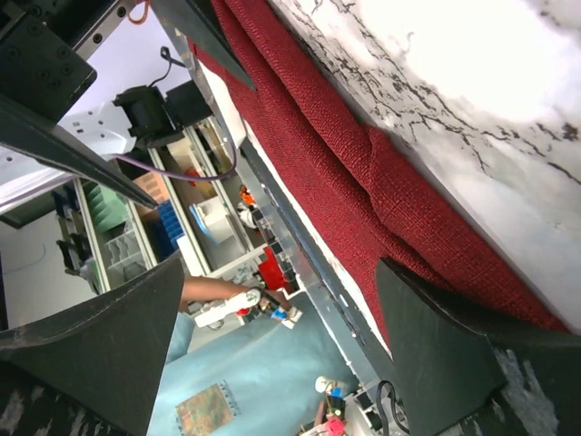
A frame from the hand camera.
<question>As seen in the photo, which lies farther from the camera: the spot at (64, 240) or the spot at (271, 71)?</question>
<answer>the spot at (64, 240)</answer>
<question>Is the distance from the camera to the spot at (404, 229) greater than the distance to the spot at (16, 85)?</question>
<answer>no</answer>
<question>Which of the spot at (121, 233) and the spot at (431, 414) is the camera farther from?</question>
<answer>the spot at (121, 233)</answer>
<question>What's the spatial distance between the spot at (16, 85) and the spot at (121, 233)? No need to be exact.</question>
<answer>roughly 2.76 m</answer>
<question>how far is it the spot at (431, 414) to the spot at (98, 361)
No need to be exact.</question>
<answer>roughly 0.08 m</answer>
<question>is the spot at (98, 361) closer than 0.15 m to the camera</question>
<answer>yes</answer>
